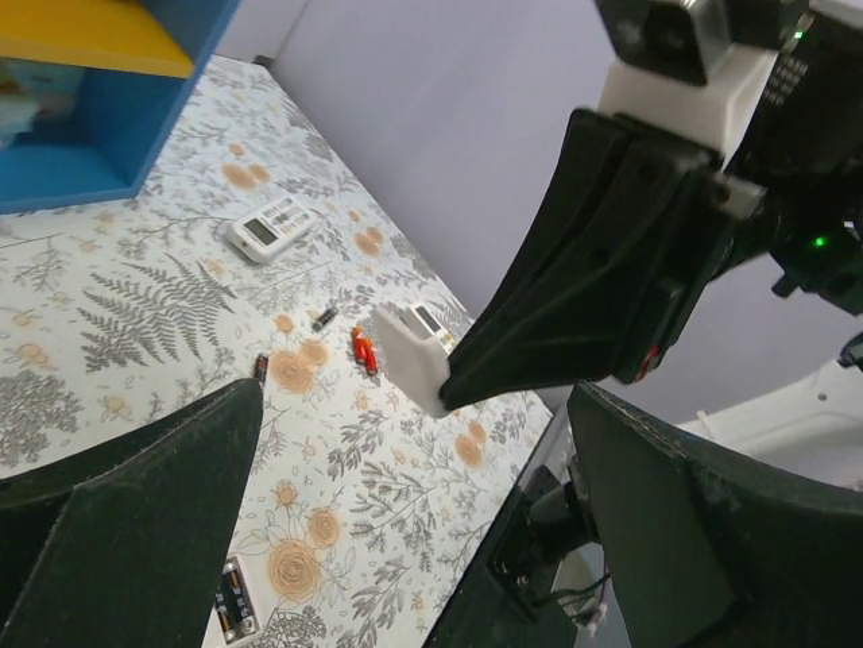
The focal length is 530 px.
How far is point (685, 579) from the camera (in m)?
0.085
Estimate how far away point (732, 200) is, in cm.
18.1
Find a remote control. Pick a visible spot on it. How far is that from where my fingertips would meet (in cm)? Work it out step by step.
Where the fingertips would meet: at (416, 393), depth ≈ 14.9 cm
Remote control: at (264, 232), depth ≈ 53.8 cm
Ahead = object depth − fingertip depth = 53.8 − 14.9 = 38.9 cm
Right of the fingertips ≈ -15.7 cm
Down from the fingertips ≈ -11.6 cm
Distance = √(ahead² + right² + down²) = √(38.9² + (-15.7)² + (-11.6)²) = 43.5 cm
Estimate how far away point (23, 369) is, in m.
0.322
